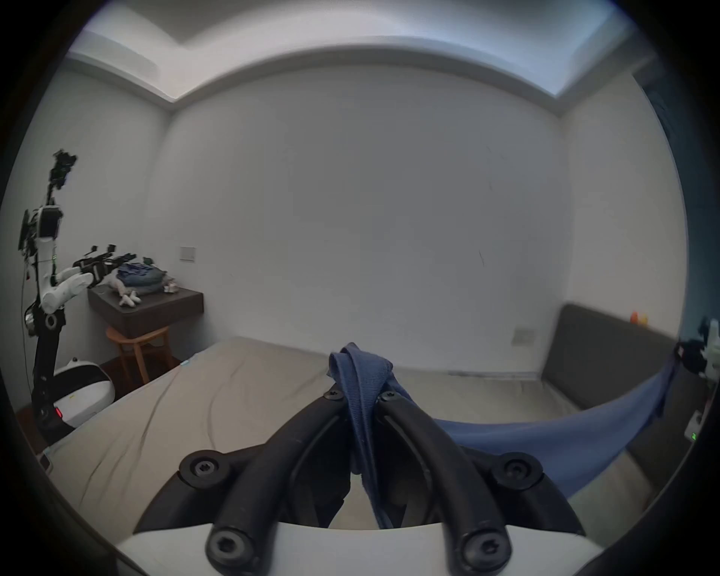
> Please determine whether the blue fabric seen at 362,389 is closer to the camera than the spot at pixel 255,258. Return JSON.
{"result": true}
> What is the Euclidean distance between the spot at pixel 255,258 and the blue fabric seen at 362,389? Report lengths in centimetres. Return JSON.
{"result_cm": 111.7}
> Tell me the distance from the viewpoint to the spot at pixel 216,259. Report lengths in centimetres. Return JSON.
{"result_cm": 106.7}
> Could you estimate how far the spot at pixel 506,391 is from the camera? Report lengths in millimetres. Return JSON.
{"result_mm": 838}
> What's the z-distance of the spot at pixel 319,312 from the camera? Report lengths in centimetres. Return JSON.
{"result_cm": 105.7}
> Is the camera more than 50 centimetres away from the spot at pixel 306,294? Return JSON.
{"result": true}
